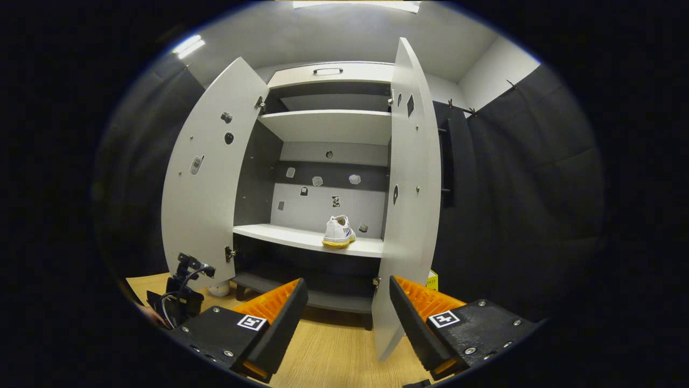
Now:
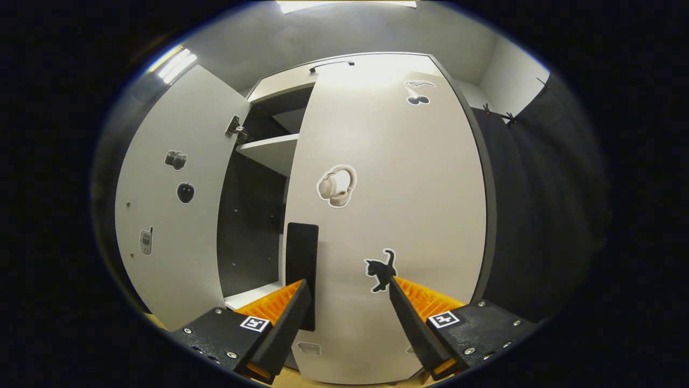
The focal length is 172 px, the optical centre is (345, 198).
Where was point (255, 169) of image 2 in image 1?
[266, 133]
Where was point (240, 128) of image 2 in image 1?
[262, 104]
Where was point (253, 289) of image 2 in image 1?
[254, 224]
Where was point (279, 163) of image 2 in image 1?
[282, 131]
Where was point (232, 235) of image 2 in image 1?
[247, 175]
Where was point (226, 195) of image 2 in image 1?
[248, 146]
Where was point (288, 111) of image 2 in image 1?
[293, 96]
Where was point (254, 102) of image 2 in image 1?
[272, 88]
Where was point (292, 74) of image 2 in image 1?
[298, 71]
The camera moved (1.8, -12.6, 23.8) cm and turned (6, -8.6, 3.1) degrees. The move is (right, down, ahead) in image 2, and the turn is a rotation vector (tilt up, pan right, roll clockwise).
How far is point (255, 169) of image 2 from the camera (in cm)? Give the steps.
Same point in image 1: (266, 133)
Lens distortion: too large to triangulate
Depth ≈ 43.8 cm
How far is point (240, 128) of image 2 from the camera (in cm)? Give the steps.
Same point in image 1: (262, 104)
Lens distortion: too large to triangulate
Depth ≈ 33.8 cm
